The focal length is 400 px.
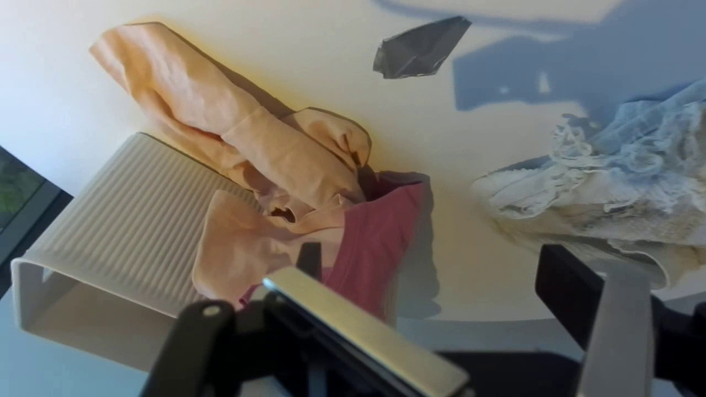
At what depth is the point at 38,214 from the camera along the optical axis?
1271 millimetres

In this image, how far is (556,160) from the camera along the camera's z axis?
12.27 inches

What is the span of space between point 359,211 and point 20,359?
3.632 ft

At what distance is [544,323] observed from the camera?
57.9cm

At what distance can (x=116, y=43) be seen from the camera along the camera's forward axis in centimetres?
33.1

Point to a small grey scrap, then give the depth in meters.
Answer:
(422, 48), 0.287 meters

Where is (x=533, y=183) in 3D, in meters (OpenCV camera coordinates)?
(0.140, -0.013, 0.318)

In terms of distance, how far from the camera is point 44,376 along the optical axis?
0.955m

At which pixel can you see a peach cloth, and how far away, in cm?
[287, 148], 32.8 cm

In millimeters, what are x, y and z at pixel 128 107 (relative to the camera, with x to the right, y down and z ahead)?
(-222, -92, 398)

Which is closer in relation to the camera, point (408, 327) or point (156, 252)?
point (156, 252)

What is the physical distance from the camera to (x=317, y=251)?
0.141 meters

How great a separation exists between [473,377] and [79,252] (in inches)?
13.86

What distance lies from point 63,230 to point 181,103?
14.1 cm

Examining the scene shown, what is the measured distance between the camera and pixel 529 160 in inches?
13.65

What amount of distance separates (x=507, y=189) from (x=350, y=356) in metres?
0.287

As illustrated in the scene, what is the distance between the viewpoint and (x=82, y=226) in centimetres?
34.1

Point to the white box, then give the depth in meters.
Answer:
[127, 221], 0.366 meters

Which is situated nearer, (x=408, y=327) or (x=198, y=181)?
(x=198, y=181)

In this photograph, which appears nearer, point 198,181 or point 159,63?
point 159,63
